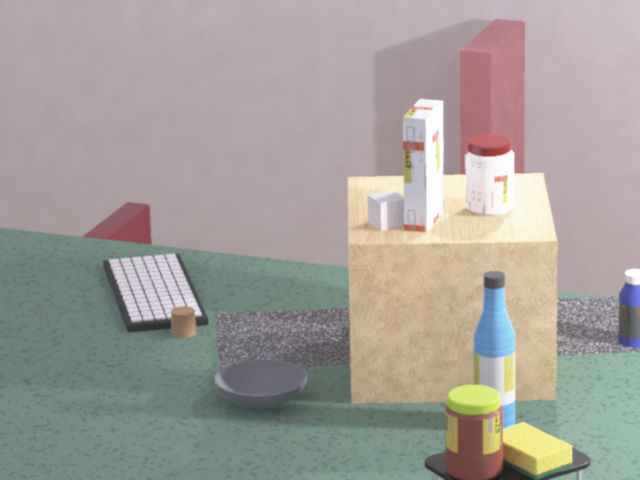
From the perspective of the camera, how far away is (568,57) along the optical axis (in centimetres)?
665.1

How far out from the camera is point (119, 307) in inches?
177.16

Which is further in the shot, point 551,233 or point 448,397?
point 551,233

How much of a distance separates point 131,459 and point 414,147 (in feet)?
1.994

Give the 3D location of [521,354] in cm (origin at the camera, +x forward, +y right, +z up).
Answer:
(411.1, 29.6, -16.8)

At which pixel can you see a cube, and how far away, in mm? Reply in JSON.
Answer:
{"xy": [385, 210], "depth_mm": 4098}

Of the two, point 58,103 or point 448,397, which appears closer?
point 448,397

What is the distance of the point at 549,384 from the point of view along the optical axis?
4.127 meters

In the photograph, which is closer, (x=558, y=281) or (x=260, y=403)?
(x=260, y=403)

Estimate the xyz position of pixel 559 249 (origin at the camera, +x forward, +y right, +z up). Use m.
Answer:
(6.828, 0.585, -0.023)

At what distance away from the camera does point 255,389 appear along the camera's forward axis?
418.7 centimetres

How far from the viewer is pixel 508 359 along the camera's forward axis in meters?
4.003

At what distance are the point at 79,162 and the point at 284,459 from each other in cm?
339.5

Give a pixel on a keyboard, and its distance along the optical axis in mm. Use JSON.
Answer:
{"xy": [152, 291], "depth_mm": 4541}

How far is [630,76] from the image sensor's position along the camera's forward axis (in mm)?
6608

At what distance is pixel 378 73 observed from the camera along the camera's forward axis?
6855 millimetres

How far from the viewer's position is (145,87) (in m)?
7.118

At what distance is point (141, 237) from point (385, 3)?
1241mm

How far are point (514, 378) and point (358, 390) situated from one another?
0.248 metres
